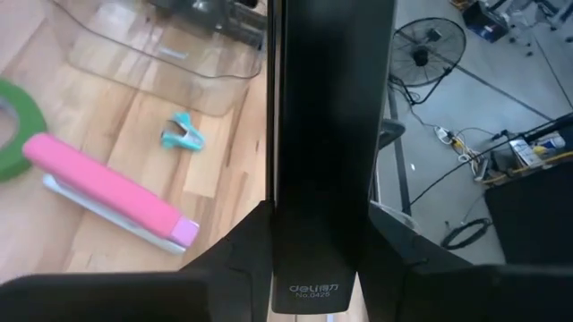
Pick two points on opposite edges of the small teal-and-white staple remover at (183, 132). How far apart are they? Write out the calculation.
True span ≈ 4.7 cm
Opposite edges: (182, 147), (185, 113)
Span in the image = √((185 − 182)² + (147 − 113)²) = 34 px
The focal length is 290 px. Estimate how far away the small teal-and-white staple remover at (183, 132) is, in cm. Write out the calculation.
Distance from the camera = focal length × true span / span in the image = 290 × 4.7 / 34 = 40.1 cm
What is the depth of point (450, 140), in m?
2.357
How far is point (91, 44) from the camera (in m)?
0.349
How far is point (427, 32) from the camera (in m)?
1.934
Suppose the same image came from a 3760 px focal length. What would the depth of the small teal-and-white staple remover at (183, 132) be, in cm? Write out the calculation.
Distance from the camera = focal length × true span / span in the image = 3760 × 4.7 / 34 = 519.8 cm
